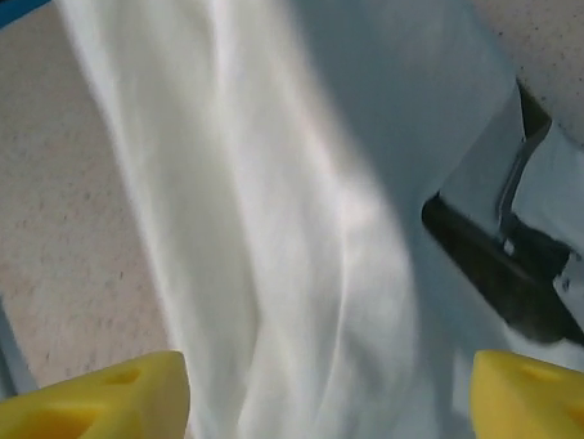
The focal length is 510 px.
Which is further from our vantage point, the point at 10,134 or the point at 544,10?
the point at 10,134

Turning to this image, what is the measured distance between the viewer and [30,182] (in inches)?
16.98

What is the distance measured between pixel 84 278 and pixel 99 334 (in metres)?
0.047

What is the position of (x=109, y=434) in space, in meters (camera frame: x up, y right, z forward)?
(-0.028, -0.023, 0.068)

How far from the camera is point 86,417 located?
0.246 ft

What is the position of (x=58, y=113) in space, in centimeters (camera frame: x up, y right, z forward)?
(9.8, -21.6, 47.2)

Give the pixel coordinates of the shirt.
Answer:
(293, 196)

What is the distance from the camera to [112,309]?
1.141ft

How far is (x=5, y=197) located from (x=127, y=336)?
18.7 cm

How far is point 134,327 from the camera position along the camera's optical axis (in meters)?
0.336

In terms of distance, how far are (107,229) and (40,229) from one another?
5.9 cm

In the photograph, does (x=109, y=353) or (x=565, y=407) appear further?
(x=109, y=353)

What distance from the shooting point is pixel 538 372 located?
0.261 feet

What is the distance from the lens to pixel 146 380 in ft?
0.267

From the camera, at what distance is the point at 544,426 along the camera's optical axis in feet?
0.212

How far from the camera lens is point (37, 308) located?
362 millimetres

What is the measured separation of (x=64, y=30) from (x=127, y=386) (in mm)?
569
